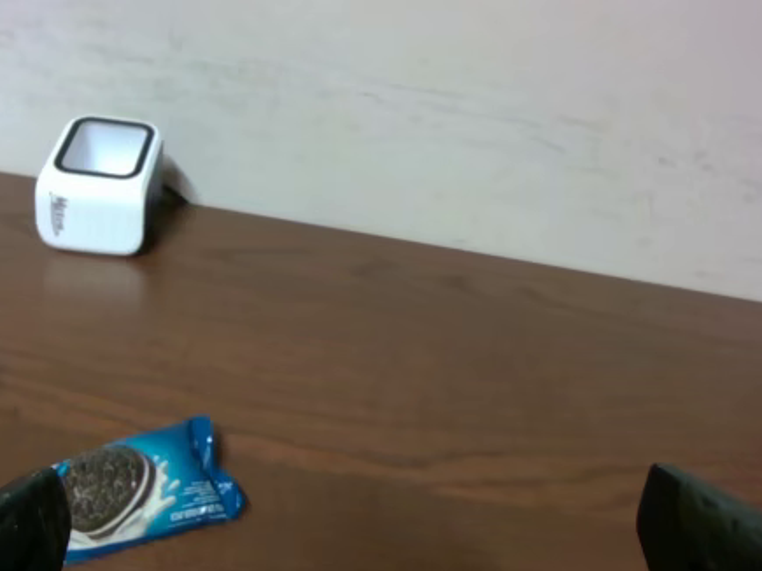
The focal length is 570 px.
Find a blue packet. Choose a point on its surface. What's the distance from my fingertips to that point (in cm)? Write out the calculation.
Where the fingertips would meet: pixel (344, 521), depth ≈ 9.5 cm
Blue packet: pixel (149, 489), depth ≈ 25.5 cm
Forward = object depth − fingertip depth = 25.5 − 9.5 = 16.0 cm
Right of the fingertips ≈ -8.8 cm
Down from the fingertips ≈ 4.5 cm
Straight-line distance = √(forward² + right² + down²) = √(16.0² + (-8.8)² + 4.5²) = 18.8 cm
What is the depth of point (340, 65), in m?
0.53
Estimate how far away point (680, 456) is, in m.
0.38
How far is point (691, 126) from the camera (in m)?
0.54
